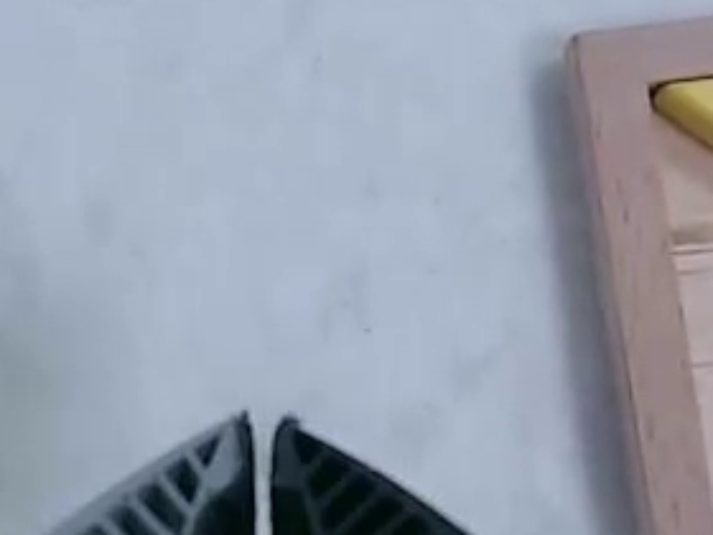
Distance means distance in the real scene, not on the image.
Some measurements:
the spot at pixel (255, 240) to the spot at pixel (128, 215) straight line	20mm.
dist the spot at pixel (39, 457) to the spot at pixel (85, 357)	16mm.
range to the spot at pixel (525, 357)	174mm.
